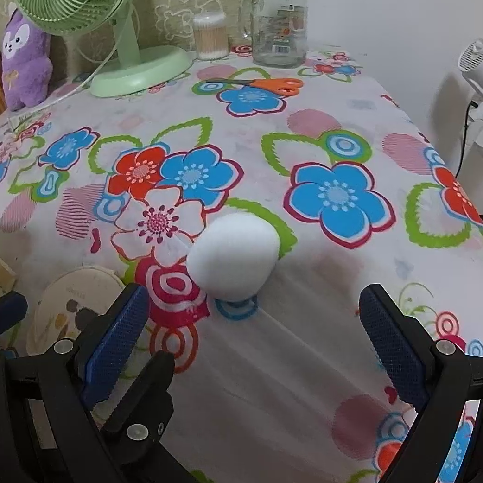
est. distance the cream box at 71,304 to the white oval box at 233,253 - 10.6 centimetres
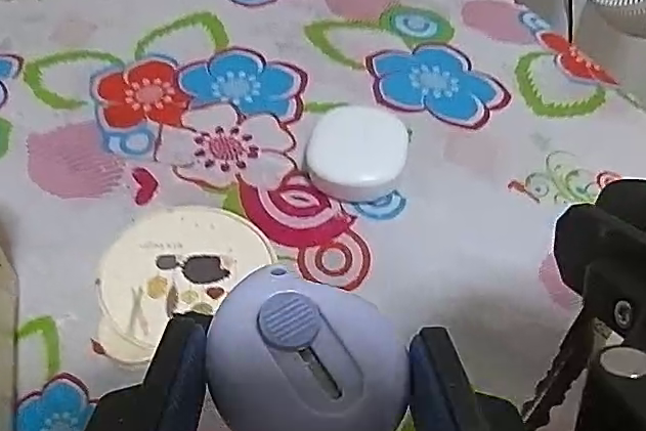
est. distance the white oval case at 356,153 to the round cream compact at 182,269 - 9.6 centimetres
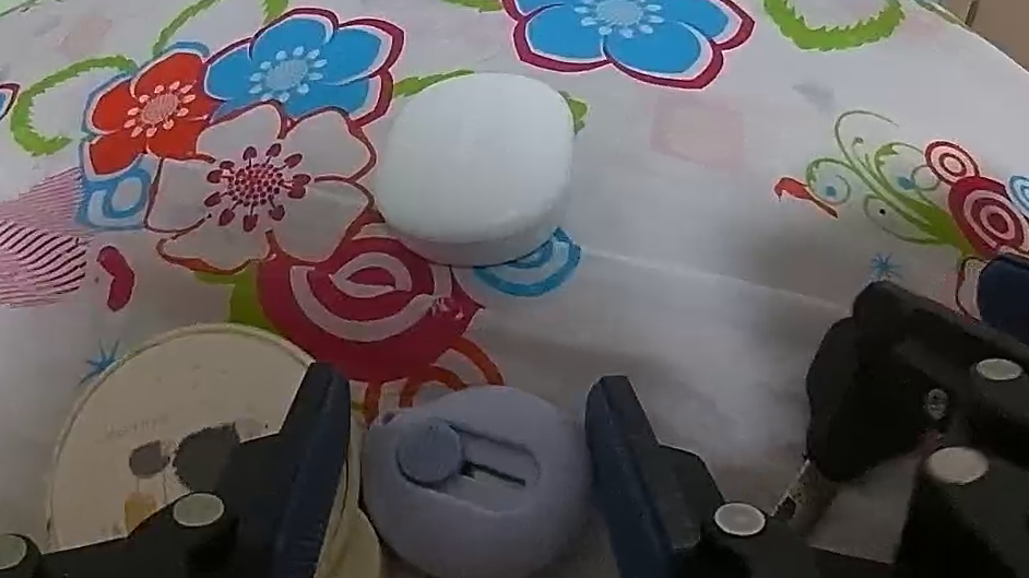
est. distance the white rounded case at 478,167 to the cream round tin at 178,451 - 9.1 centimetres
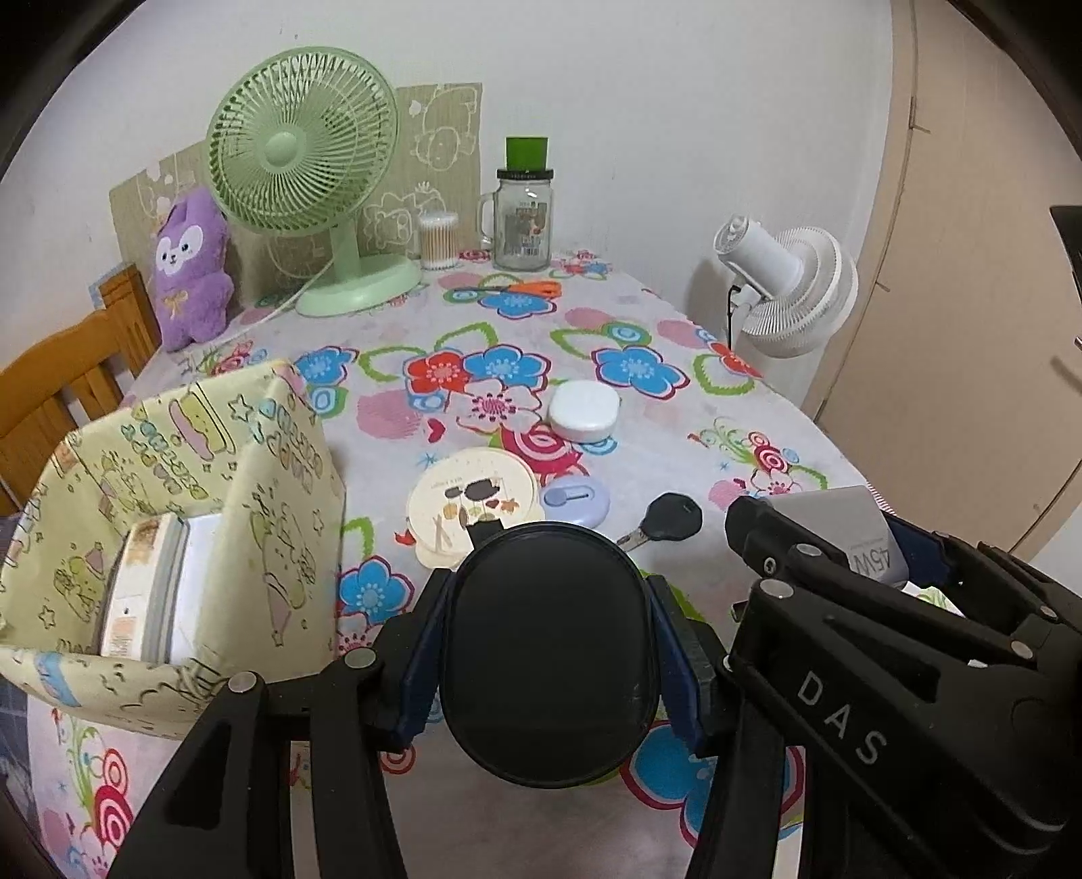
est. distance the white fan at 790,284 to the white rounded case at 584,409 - 60.9 centimetres
